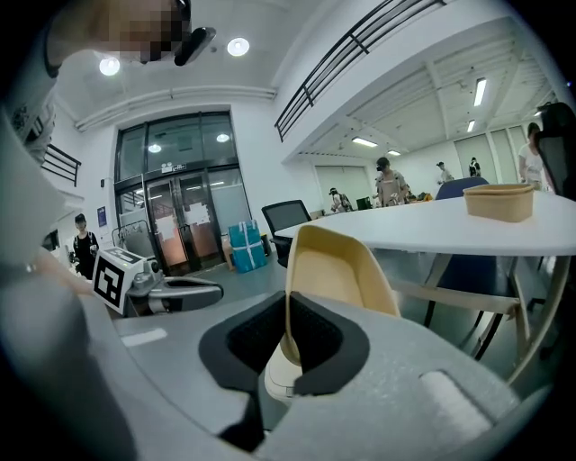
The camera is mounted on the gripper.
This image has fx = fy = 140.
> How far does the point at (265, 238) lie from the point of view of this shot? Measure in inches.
roughly 121.3 inches
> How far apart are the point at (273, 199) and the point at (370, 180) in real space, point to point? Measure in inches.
roughly 178.3 inches
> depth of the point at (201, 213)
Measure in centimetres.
roughly 301.2 centimetres
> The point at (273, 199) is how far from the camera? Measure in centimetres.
roughly 349.3 centimetres
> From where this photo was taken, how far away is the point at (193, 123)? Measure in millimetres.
roughly 2796 millimetres
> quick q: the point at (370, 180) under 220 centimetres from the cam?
no
